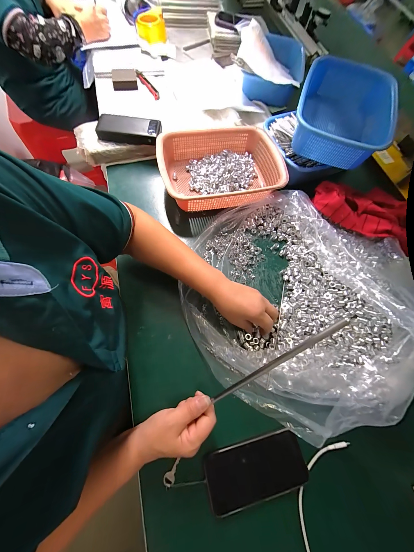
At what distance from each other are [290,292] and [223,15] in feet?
3.545

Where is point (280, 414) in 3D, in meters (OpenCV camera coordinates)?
(0.120, 0.228, 0.305)

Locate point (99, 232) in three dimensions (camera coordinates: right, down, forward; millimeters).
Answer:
(-142, -57, 245)

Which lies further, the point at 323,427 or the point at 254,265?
the point at 254,265

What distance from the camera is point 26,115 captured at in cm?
81.3

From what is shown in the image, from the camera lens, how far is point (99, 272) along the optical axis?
9.15 inches

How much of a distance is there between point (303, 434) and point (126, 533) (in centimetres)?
108.1

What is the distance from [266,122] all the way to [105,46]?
66.0cm

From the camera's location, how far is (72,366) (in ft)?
0.643

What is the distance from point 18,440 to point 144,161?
0.575 meters

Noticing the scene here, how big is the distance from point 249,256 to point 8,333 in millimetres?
399

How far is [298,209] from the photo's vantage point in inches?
17.88

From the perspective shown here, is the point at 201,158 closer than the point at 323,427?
No

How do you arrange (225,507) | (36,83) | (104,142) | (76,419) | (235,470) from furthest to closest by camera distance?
(36,83) > (104,142) > (235,470) > (225,507) > (76,419)

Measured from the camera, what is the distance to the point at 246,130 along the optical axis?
0.492 meters

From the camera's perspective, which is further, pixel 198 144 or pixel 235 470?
pixel 198 144

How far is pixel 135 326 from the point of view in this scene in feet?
1.213

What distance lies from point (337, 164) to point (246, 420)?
590 mm

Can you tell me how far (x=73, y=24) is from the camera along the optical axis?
58.7cm

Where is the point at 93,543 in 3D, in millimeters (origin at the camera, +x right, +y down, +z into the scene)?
(-469, 1105, 767)

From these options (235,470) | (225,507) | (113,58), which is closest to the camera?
(225,507)

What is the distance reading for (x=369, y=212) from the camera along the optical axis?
418mm

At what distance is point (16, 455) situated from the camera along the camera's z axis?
0.128 meters
